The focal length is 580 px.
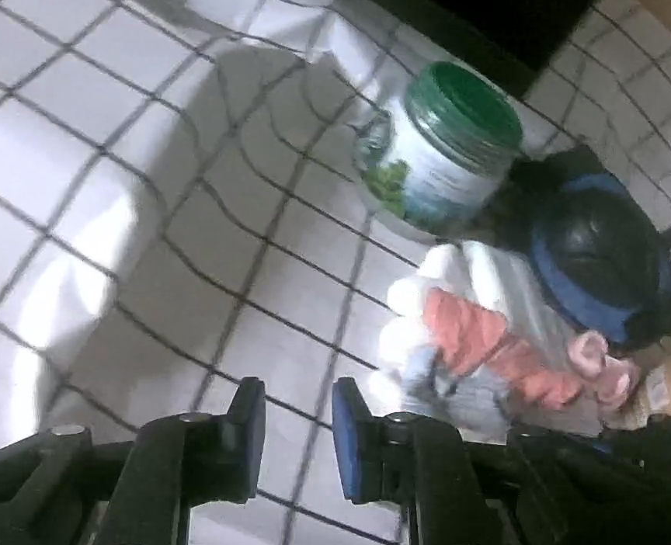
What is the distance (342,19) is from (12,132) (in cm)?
24.6

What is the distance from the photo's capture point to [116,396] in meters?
0.20

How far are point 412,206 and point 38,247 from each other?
193 mm

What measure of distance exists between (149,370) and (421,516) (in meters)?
0.16

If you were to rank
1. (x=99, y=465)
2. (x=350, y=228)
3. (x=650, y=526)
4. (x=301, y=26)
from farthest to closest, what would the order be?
1. (x=301, y=26)
2. (x=350, y=228)
3. (x=99, y=465)
4. (x=650, y=526)

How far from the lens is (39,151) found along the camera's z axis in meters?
0.20

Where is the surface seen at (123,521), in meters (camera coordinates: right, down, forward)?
(-0.027, 0.032, 0.067)

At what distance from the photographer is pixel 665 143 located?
1.456ft

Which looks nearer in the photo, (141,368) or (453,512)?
(453,512)

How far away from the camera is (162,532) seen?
0.215 ft

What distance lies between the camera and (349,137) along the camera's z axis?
367mm

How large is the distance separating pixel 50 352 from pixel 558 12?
0.31m

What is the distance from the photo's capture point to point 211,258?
25.7cm

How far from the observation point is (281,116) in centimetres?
33.1

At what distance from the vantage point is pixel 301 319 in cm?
26.7

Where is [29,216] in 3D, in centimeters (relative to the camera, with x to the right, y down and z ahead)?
(-11.6, -2.1, 20.0)

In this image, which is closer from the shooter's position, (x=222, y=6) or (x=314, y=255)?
(x=314, y=255)
